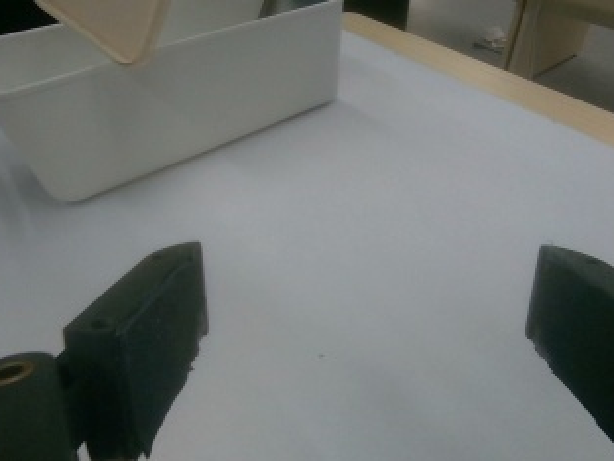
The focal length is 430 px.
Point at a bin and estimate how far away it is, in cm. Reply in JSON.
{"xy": [156, 101], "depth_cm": 30.4}
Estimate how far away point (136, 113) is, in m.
0.300
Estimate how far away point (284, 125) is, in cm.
38.6
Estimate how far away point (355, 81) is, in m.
0.440
